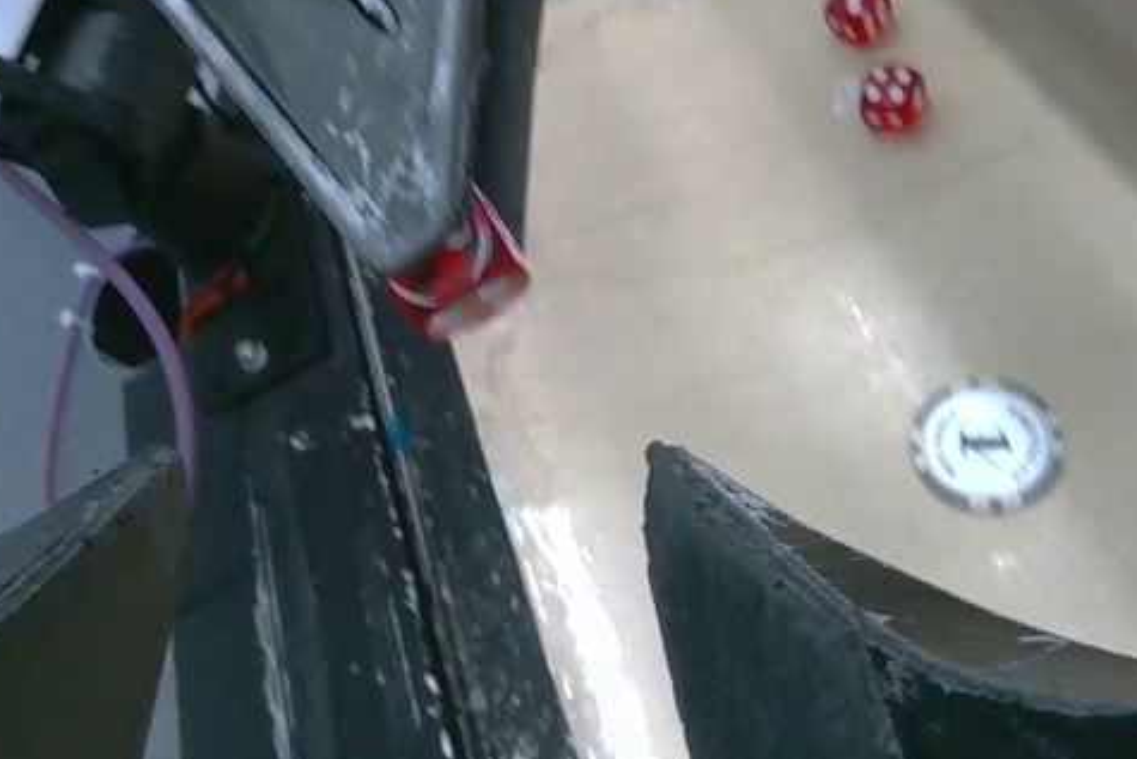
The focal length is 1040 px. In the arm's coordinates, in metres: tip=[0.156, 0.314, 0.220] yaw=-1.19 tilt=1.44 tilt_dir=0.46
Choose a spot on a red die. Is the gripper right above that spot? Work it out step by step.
Red die: pixel (470, 278)
Going straight down, the gripper lands at: (794, 739)
Error right in the picture ~ 0.017 m (measured parallel to the ground, though from here the point appears left of the landing spot)
Error up in the picture ~ 0.019 m
Picture right, in the arm's axes = (cos(yaw), sin(yaw)) = (cos(-1.19), sin(-1.19)) = (0.372, -0.928)
Picture up, in the arm's axes = (-sin(yaw), cos(yaw)) = (0.928, 0.372)
Move = error right * picture right + error up * picture up = 0.017 * (0.372, -0.928) + 0.019 * (0.928, 0.372) = (0.024, -0.009) m
Goal = tip + move = (0.156, 0.314) + (0.024, -0.009) = (0.180, 0.305) m
Distance to move = sqrt(0.024**2 + (-0.009)**2) = 0.026 m
Lined up (within 0.02 m)? 0.026 >= 0.02, so no
